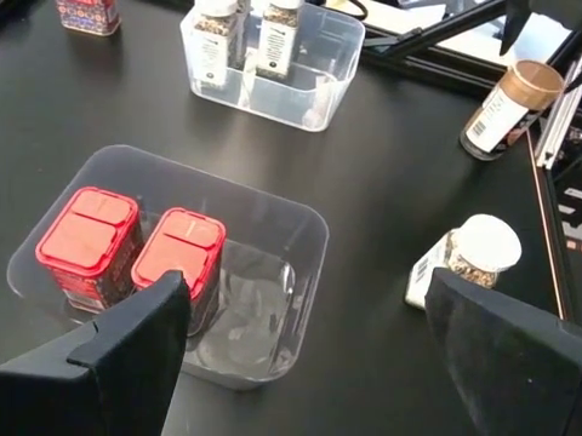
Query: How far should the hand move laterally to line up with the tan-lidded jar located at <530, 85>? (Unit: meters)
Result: Right 0.265 meters.
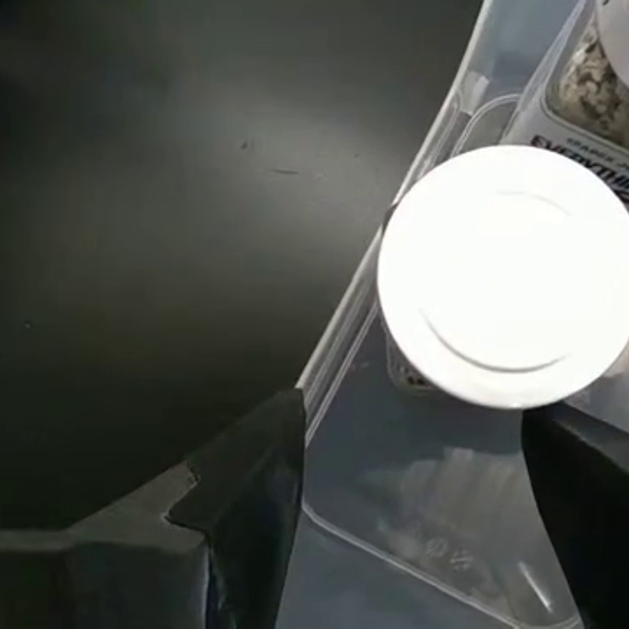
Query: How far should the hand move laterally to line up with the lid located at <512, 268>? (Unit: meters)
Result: Right 0.014 meters.
